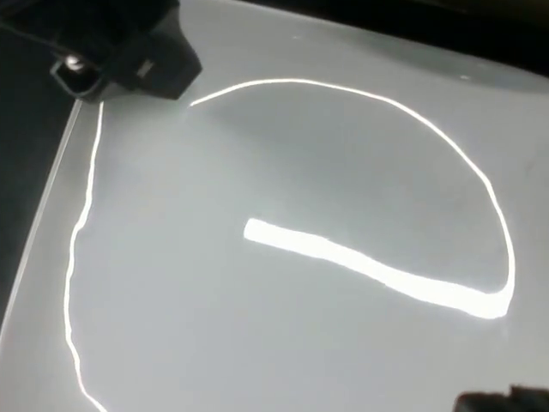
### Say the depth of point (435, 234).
0.37 m, roughly.

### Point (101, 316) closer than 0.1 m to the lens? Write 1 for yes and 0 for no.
0

